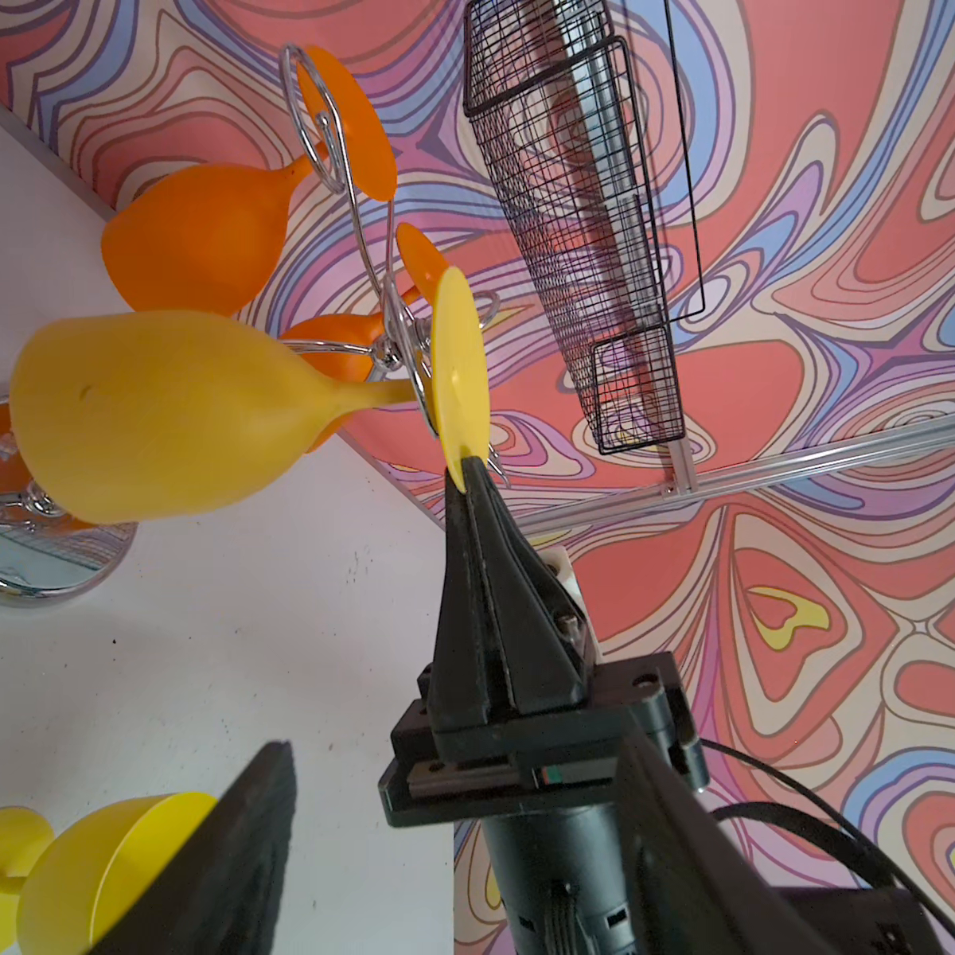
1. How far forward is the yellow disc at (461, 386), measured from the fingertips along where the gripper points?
12.2 cm
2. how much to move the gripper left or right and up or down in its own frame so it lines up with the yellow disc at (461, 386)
0.7 cm right, 2.7 cm up
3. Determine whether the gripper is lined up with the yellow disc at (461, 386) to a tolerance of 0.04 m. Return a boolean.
true
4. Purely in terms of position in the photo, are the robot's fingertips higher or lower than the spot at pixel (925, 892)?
higher
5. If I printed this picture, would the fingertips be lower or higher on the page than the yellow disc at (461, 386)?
lower
